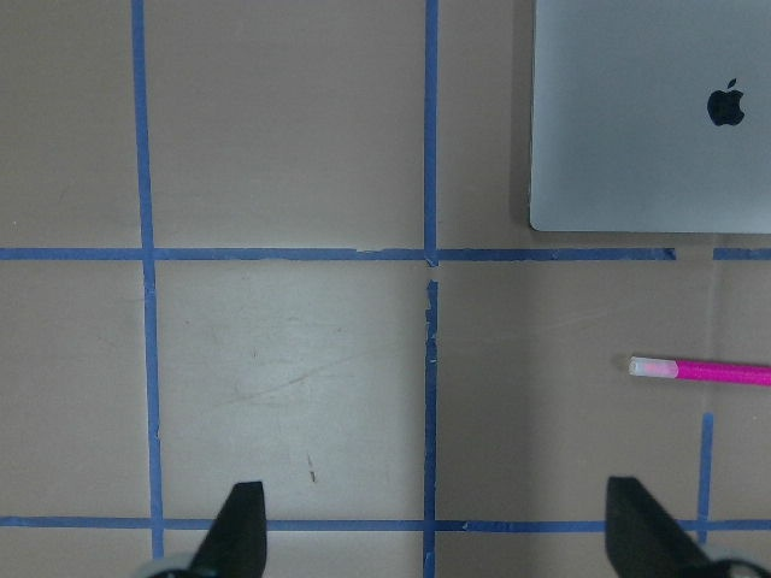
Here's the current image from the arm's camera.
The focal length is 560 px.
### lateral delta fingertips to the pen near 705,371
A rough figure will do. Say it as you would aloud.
twenty-five centimetres to the right

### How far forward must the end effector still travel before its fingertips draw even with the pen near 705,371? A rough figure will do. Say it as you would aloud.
thirty-one centimetres

